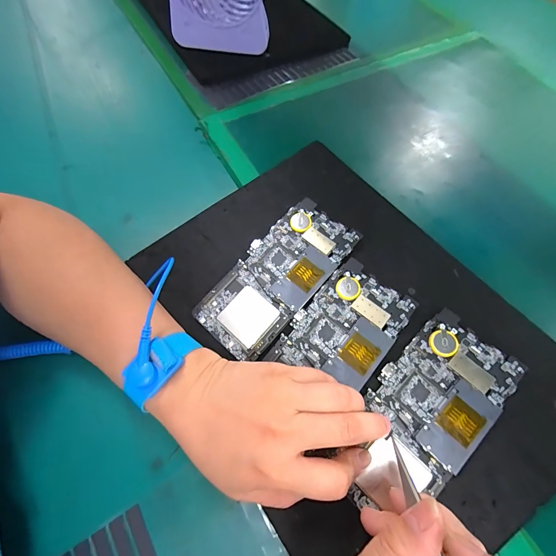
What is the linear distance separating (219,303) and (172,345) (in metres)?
0.065

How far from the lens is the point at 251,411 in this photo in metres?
0.184

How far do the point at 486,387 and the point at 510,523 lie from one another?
8.5cm

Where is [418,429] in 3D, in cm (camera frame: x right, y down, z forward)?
(10.2, 11.0, 21.4)

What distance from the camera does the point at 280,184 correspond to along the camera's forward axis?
0.318 metres

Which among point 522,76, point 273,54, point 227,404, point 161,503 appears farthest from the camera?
point 522,76

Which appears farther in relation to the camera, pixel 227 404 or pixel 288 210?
pixel 288 210

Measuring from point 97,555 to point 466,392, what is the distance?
0.933 feet

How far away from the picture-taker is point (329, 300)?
0.254m

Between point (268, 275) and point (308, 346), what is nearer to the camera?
point (308, 346)

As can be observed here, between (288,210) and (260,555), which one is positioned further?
(288,210)

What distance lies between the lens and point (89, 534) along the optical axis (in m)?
0.207

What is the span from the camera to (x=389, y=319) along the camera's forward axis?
24.3 cm

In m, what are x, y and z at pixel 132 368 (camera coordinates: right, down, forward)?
(-0.096, 0.060, 0.195)

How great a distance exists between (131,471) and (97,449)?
0.034m

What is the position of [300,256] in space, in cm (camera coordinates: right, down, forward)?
(2.1, -2.0, 27.0)

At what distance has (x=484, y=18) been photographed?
99.2 cm

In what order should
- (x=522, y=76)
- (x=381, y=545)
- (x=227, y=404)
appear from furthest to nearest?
(x=522, y=76), (x=227, y=404), (x=381, y=545)

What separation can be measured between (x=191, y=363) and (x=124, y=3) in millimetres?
674

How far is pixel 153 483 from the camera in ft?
0.733

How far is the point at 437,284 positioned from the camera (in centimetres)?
25.7

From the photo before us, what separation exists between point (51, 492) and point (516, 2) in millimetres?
1595

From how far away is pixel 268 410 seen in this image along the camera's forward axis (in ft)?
0.600
